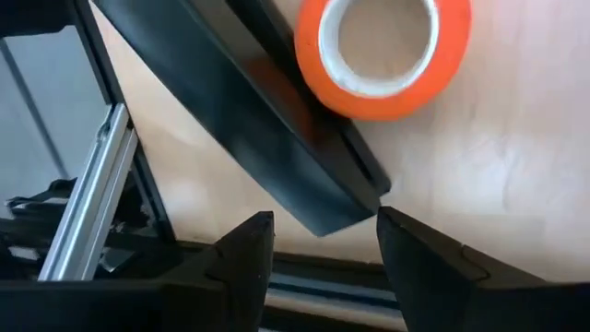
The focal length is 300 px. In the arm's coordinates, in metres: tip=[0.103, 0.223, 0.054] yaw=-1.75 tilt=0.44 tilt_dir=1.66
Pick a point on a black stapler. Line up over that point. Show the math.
Black stapler: at (249, 105)
Going straight down, the gripper lands at: (336, 198)
Error right in the image ≈ -0.032 m
Error up in the image ≈ 0.037 m
Image right, in the arm's axes = (cos(yaw), sin(yaw)) = (cos(-1.75), sin(-1.75)) = (-0.178, -0.984)
Image up, in the arm's axes = (-sin(yaw), cos(yaw)) = (0.984, -0.178)
Move = error right × image right + error up × image up = -0.032 × (-0.178, -0.984) + 0.037 × (0.984, -0.178) = (0.042, 0.025) m
Target = tip + move = (0.103, 0.223) + (0.042, 0.025) = (0.145, 0.248) m
Distance to move = √(0.042² + 0.025²) = 0.049 m
Lined up to begin with (within 0.02 m)? 0.049 ≥ 0.02, so no
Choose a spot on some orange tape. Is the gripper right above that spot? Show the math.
Orange tape: at (384, 56)
Going straight down, the gripper lands at: (336, 198)
Error right in the image ≈ 0.006 m
Error up in the image ≈ 0.051 m
Image right, in the arm's axes = (cos(yaw), sin(yaw)) = (cos(-1.75), sin(-1.75)) = (-0.178, -0.984)
Image up, in the arm's axes = (-sin(yaw), cos(yaw)) = (0.984, -0.178)
Move = error right × image right + error up × image up = 0.006 × (-0.178, -0.984) + 0.051 × (0.984, -0.178) = (0.049, -0.015) m
Target = tip + move = (0.103, 0.223) + (0.049, -0.015) = (0.152, 0.208) m
Distance to move = √(0.049² + (-0.015)²) = 0.051 m
Lined up (within 0.02 m)? 0.051 ≥ 0.02, so no
